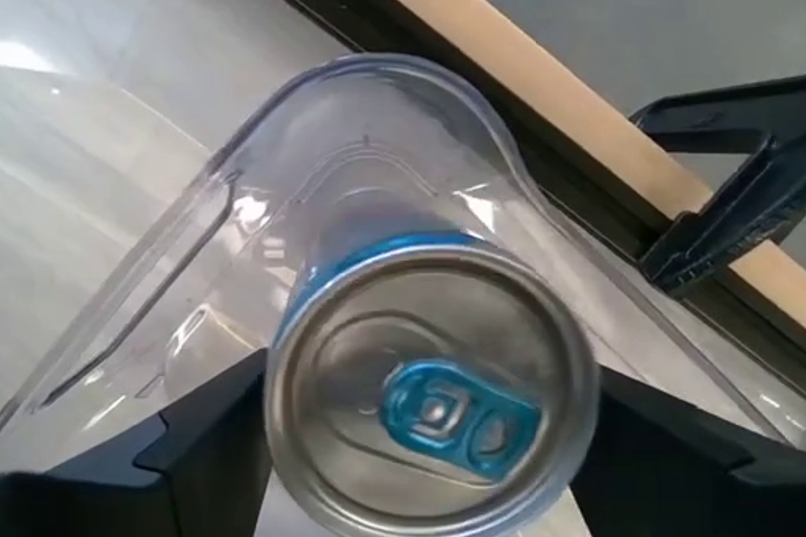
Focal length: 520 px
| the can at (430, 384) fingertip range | 3.2 cm. |
